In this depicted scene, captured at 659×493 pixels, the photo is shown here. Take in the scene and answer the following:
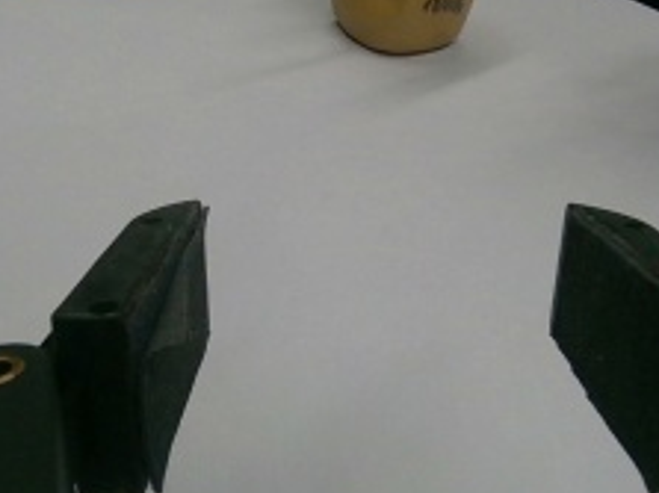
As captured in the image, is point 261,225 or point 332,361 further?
point 261,225

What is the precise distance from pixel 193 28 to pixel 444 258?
8.31 inches

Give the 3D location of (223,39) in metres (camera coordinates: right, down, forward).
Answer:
(-0.061, -0.118, 0.359)

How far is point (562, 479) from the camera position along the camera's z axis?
19.1 centimetres

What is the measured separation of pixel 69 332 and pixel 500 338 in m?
0.183

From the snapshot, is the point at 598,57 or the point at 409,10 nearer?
the point at 409,10

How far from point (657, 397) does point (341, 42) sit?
33.5 cm

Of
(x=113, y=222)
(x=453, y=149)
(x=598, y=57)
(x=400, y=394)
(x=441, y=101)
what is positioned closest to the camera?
(x=400, y=394)

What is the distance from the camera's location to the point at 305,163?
283 millimetres

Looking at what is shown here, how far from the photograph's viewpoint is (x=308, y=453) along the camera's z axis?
0.599 feet

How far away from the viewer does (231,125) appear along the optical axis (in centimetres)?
29.6

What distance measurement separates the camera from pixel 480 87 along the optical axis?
0.369 meters

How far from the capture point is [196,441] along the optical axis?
0.587 ft

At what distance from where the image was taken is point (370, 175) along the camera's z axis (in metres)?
0.286

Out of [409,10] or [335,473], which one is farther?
[409,10]

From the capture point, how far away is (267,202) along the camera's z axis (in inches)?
10.22

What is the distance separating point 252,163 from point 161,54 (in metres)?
0.104

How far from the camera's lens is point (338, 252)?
0.245 meters

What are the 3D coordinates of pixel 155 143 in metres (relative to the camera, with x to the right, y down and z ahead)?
(-0.076, -0.045, 0.277)

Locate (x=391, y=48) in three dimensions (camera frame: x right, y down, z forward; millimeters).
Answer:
(36, -115, 369)

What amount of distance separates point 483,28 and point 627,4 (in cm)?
17.4

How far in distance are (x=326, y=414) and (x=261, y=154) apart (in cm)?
13.1

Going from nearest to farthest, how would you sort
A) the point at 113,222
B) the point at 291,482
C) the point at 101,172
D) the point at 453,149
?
1. the point at 291,482
2. the point at 113,222
3. the point at 101,172
4. the point at 453,149
